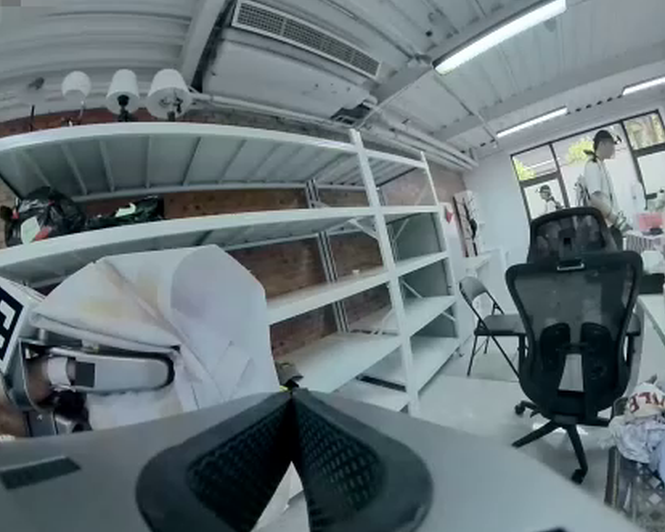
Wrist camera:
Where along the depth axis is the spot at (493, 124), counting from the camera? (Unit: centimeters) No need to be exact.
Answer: Around 362cm.
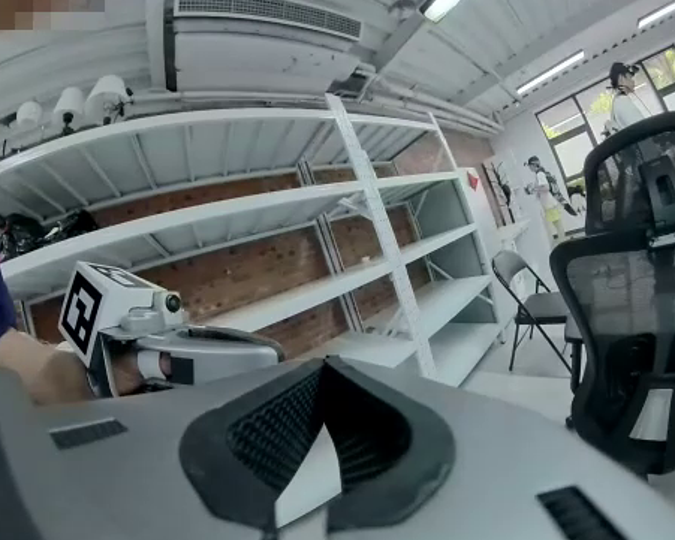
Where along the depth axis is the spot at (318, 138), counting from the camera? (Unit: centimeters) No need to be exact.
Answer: Around 122cm.
